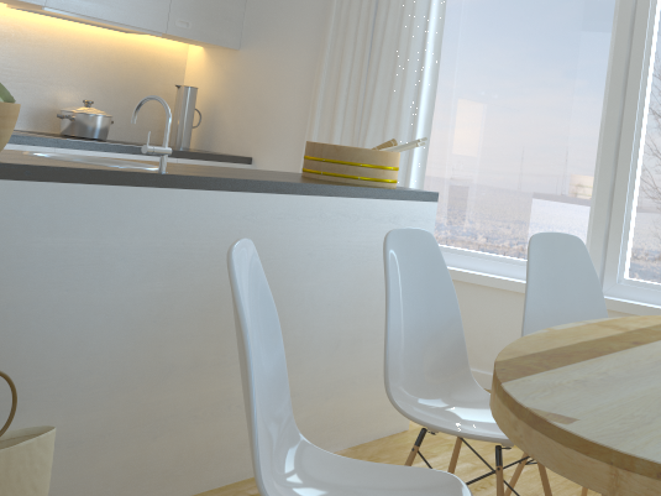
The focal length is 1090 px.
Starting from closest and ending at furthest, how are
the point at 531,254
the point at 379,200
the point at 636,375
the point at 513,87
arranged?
the point at 636,375, the point at 531,254, the point at 379,200, the point at 513,87

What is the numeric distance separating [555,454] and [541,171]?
382cm

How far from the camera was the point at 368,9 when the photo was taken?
18.7 feet

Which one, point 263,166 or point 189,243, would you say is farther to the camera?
point 263,166

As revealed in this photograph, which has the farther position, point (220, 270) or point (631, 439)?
point (220, 270)

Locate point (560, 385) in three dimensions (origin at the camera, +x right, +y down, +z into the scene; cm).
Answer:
(40, 24, 193)

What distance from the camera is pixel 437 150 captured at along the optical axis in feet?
18.6

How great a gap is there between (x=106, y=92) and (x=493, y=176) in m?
2.18

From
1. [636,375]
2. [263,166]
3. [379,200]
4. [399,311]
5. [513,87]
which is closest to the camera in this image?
[636,375]

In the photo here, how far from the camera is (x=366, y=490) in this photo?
2.16 m

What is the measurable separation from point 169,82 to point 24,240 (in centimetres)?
382

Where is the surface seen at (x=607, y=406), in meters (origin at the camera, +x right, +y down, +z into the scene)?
(0.45, 0.26, 1.80)

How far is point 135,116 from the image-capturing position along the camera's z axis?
3231mm

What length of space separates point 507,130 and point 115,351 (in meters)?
2.90

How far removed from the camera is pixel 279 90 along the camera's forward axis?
6.13 m

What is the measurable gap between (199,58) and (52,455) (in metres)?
4.00

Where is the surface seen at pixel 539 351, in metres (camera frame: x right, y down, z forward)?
(0.43, 0.21, 2.25)

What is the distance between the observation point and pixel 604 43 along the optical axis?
5122 millimetres

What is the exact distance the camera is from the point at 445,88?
5628mm

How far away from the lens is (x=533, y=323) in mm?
3374

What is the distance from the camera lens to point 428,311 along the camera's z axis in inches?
115

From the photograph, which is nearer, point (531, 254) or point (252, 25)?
point (531, 254)

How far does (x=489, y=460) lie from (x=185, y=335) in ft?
4.70
